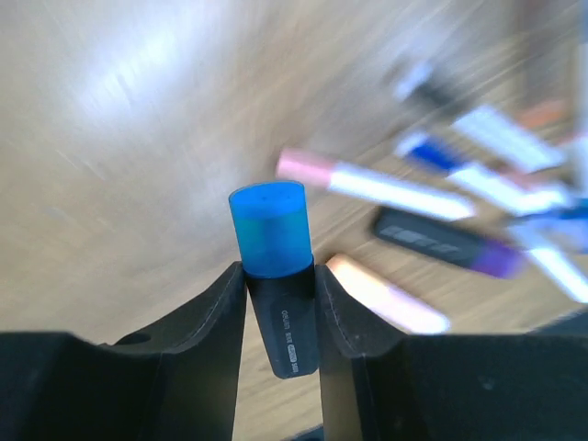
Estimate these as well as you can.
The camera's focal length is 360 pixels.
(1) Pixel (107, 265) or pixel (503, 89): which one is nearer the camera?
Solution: pixel (503, 89)
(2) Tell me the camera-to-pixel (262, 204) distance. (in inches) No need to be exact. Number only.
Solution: 4
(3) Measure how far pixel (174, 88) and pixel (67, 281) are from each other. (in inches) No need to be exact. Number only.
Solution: 6
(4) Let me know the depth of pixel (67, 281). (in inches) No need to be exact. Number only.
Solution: 9
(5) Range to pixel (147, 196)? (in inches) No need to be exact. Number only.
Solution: 8
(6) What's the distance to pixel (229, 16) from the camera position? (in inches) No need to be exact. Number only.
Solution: 7
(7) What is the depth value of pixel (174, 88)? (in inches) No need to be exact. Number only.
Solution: 7
